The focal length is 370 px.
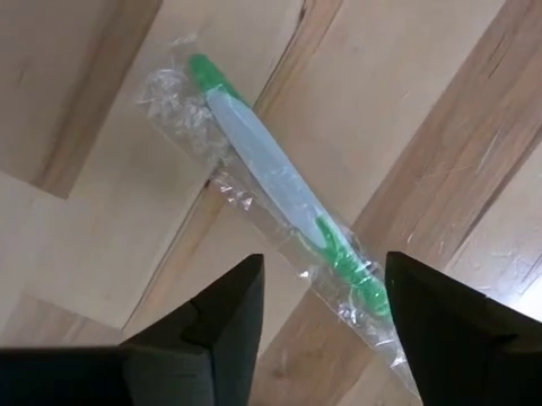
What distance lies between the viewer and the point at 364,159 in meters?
0.123

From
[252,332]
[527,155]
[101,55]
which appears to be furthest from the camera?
[527,155]

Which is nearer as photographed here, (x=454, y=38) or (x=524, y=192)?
(x=454, y=38)

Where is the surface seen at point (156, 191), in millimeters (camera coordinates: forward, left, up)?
(120, 36, 4)

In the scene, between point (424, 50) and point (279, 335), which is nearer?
point (424, 50)

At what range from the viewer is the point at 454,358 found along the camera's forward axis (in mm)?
67

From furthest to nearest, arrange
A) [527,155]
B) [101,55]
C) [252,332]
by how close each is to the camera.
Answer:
[527,155]
[101,55]
[252,332]

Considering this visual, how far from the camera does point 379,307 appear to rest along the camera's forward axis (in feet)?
0.461

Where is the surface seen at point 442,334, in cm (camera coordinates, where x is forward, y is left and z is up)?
(7.1, -3.4, -2.6)

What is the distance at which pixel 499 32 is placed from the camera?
0.375ft

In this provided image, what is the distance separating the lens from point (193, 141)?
4.58 inches

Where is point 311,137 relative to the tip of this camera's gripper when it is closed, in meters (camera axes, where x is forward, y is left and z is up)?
(0.011, 0.005, 0.040)

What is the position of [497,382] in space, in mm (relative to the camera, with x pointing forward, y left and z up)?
(55, -36, -28)

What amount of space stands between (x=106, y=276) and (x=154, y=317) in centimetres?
2.2

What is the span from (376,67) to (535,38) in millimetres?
57

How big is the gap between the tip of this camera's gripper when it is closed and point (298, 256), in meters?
0.026

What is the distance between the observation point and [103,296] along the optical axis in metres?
0.130

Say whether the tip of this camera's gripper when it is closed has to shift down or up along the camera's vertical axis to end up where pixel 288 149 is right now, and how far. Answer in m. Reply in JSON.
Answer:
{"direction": "up", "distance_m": 0.036}

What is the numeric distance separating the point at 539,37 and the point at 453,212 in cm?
6.6

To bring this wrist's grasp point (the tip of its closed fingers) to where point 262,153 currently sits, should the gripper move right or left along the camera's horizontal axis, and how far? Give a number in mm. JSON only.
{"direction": "left", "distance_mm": 21}

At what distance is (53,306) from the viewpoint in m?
0.129

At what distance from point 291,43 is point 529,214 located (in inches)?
4.45

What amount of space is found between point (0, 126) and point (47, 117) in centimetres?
1.3

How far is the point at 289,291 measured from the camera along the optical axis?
13.7 centimetres

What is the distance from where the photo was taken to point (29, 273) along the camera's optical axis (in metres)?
0.125

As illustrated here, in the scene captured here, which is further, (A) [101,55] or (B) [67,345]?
(B) [67,345]

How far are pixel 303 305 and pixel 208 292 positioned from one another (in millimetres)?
69
